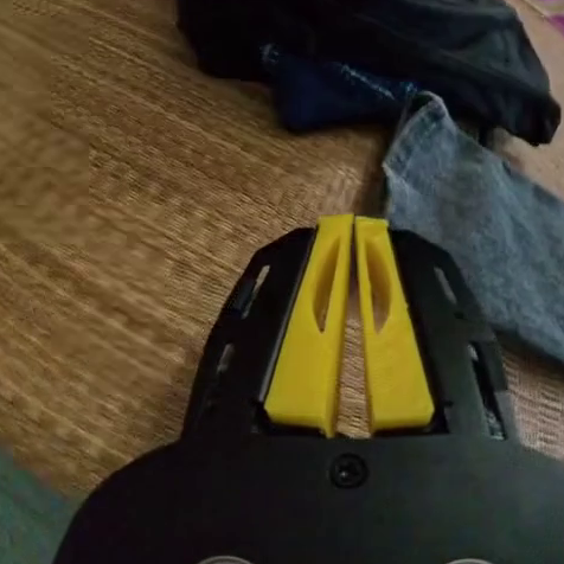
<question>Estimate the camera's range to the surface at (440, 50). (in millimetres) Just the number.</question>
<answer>249</answer>
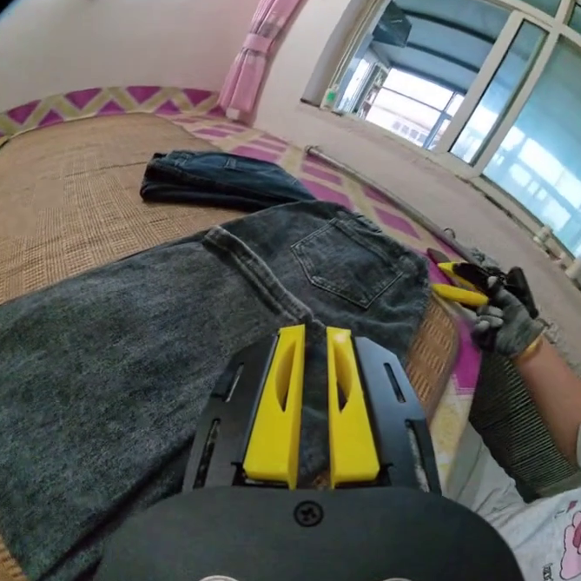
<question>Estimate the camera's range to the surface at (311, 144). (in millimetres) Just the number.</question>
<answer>1600</answer>
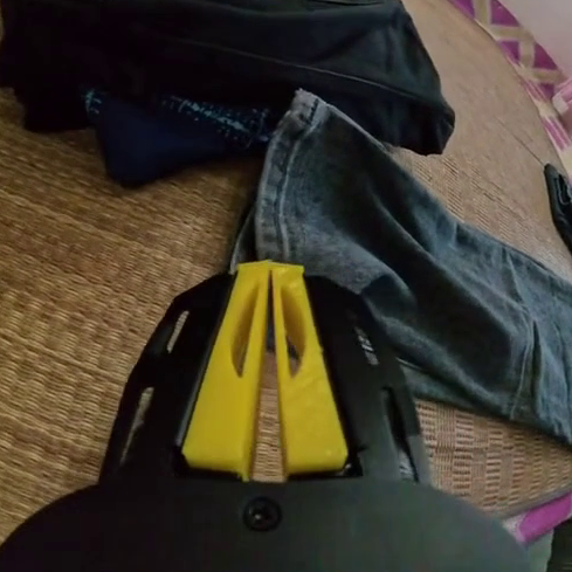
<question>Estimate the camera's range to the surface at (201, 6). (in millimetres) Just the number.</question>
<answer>161</answer>
